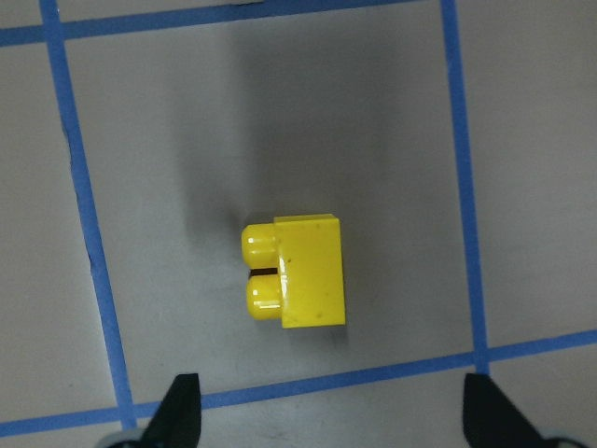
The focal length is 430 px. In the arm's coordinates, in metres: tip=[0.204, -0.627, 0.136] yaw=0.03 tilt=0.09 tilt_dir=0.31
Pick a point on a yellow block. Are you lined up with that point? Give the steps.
Yellow block: at (303, 294)
Going straight down, the gripper lands at: (309, 311)
Error right in the image ≈ -0.004 m
Error up in the image ≈ 0.011 m
Image right, in the arm's axes = (cos(yaw), sin(yaw)) = (cos(0.03), sin(0.03)) = (1.000, 0.030)
Image up, in the arm's axes = (-sin(yaw), cos(yaw)) = (-0.030, 1.000)
Move = error right · image right + error up · image up = -0.004 · (1.000, 0.030) + 0.011 · (-0.030, 1.000) = (-0.004, 0.011) m
Target = tip + move = (0.204, -0.627) + (-0.004, 0.011) = (0.200, -0.616) m
Distance to move = √((-0.004)² + 0.011²) = 0.012 m
Lined up (within 0.02 m)? 0.012 < 0.02, so yes
